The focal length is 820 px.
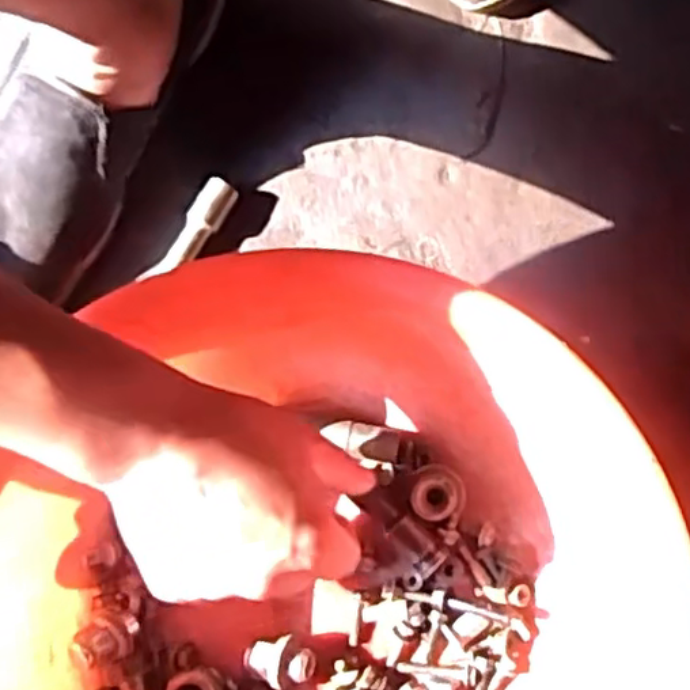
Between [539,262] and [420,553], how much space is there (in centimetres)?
20.6

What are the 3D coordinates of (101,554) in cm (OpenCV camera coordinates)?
(-13.7, 12.0, 47.9)

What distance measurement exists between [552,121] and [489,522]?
27.6 centimetres

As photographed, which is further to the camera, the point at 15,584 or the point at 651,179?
the point at 651,179

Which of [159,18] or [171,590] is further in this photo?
[159,18]

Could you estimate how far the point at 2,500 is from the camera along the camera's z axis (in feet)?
1.408

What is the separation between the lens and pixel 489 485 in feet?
1.570

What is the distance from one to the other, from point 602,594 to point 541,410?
10.4cm

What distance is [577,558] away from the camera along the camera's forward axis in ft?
1.422

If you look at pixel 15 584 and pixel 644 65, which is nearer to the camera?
pixel 15 584

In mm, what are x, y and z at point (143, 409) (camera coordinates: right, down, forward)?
(-84, 28, 360)

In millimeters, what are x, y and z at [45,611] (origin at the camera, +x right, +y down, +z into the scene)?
(-162, 147, 462)

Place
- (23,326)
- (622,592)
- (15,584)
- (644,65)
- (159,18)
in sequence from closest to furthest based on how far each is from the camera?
(23,326), (622,592), (15,584), (159,18), (644,65)

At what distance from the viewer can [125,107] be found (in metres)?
0.527

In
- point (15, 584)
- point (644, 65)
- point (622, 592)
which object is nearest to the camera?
point (622, 592)

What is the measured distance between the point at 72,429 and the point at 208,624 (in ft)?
0.589

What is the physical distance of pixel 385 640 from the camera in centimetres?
46.4

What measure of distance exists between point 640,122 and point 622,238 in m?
0.087

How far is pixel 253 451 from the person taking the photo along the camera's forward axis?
0.380m

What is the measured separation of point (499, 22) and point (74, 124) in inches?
11.26

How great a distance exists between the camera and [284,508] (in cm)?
38.0

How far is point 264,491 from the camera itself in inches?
14.84

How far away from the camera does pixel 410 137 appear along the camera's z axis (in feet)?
1.852
